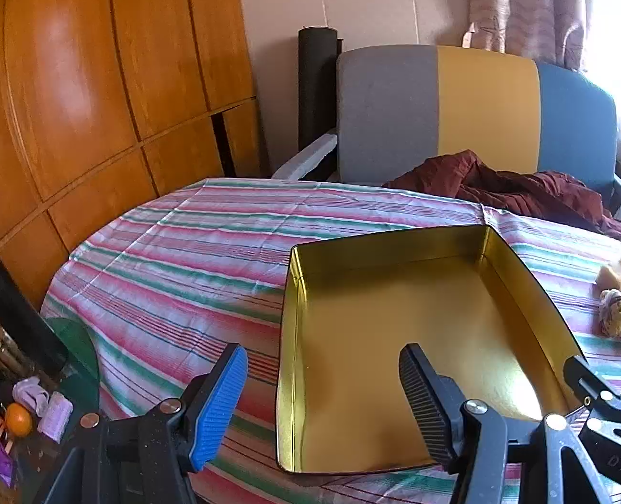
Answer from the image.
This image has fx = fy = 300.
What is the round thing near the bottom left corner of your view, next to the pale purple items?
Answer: A small orange ball or fruit
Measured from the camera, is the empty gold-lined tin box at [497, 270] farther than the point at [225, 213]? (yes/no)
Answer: No
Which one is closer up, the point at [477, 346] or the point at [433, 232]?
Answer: point at [477, 346]
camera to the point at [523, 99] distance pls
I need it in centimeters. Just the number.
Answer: 70.1
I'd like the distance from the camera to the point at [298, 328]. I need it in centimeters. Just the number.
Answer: 32.1
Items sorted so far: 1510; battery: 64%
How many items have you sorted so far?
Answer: 1510 items
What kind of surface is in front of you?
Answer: It is a surface covered with a striped cloth in pink, green and white.
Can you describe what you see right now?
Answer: I see an empty gold tray on a striped cloth between black gripper fingers, with a grey, yellow and blue seat and wooden panels behind it.
